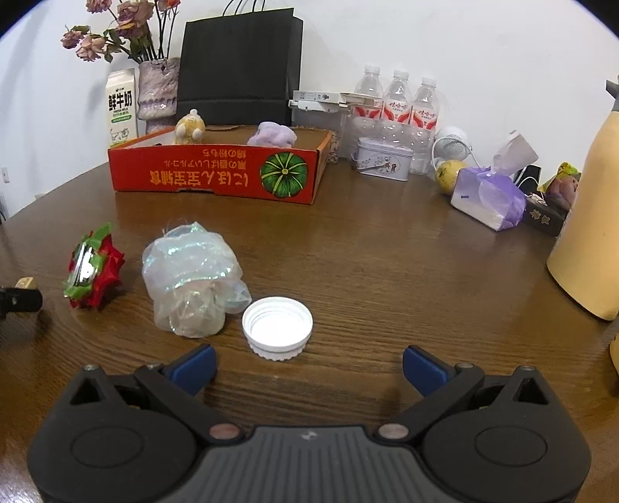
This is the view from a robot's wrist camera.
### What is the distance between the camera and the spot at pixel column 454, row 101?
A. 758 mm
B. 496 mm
B

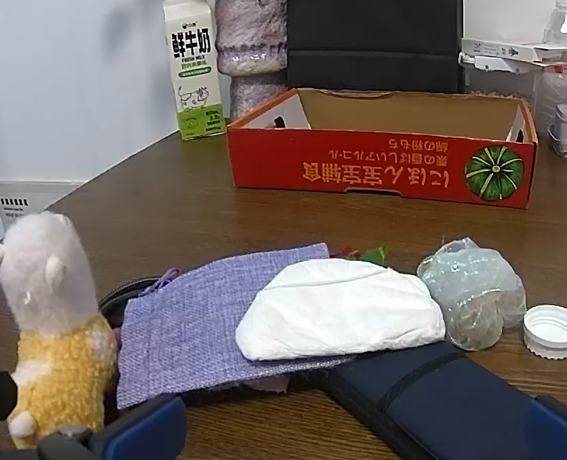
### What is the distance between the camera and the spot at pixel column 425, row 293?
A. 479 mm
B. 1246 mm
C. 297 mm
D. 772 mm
C

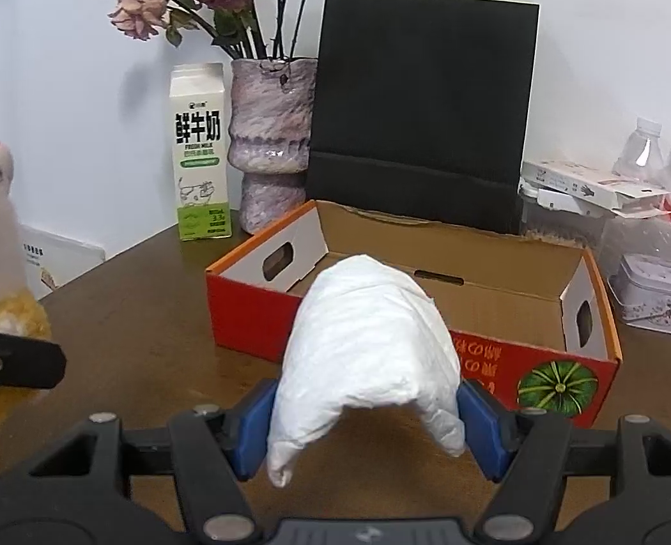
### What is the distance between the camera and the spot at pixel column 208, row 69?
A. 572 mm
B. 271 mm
A

